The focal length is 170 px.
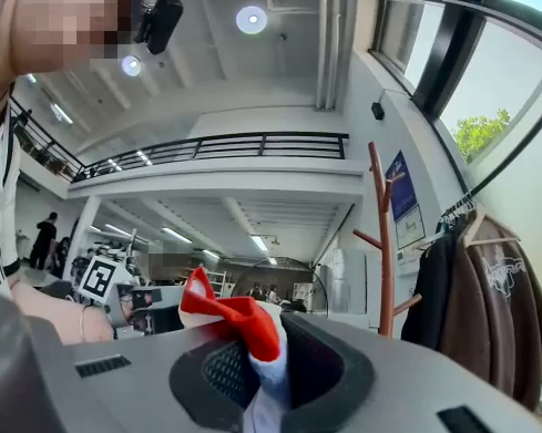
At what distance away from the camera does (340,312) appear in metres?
1.443

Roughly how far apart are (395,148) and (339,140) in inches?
64.70

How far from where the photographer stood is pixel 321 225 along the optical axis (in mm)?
3464

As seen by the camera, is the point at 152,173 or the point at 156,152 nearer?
the point at 152,173

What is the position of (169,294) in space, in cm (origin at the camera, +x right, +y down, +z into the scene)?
(-15.5, 11.5, 21.6)

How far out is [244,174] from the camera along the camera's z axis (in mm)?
2244

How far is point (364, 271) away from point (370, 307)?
381 millimetres

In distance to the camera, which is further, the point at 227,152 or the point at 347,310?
the point at 227,152

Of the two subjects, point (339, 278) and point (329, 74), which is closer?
point (339, 278)

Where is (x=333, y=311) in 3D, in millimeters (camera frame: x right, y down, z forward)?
(626, 967, 1473)

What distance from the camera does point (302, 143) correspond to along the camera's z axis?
2.631 metres

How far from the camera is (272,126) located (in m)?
3.054

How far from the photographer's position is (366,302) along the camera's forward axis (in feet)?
4.663

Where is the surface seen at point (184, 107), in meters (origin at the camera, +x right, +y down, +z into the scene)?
(-2.319, -2.916, 3.815)

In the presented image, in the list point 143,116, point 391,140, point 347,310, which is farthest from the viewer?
point 143,116

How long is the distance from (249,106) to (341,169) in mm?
2839

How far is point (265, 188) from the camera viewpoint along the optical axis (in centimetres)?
210.2

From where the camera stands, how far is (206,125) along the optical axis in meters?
3.486

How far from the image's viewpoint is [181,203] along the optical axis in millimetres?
3473

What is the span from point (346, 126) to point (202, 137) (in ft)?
9.024

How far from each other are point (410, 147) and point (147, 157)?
14.747 feet

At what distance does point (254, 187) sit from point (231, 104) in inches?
110.20

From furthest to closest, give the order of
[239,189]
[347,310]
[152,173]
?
[152,173] > [239,189] > [347,310]
